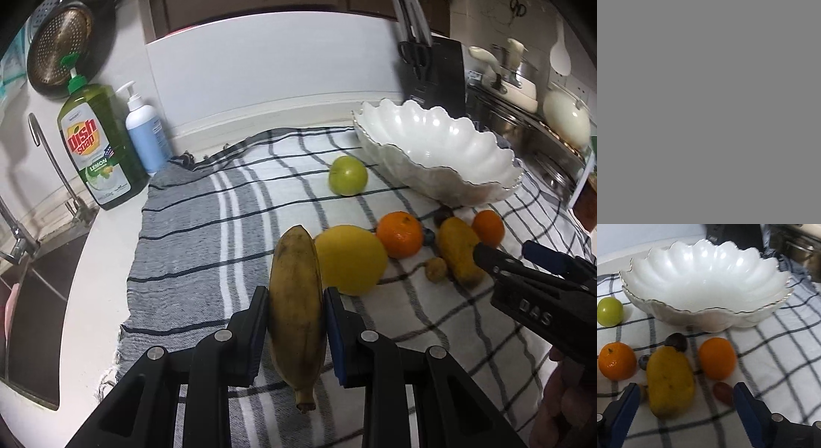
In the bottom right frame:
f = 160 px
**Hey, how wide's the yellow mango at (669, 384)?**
Close to 4.5 centimetres.

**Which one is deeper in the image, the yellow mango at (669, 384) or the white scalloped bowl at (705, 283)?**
Looks like the white scalloped bowl.

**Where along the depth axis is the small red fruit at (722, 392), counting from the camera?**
Depth: 15.9 centimetres.

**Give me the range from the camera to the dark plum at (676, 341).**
Roughly 19.9 centimetres.

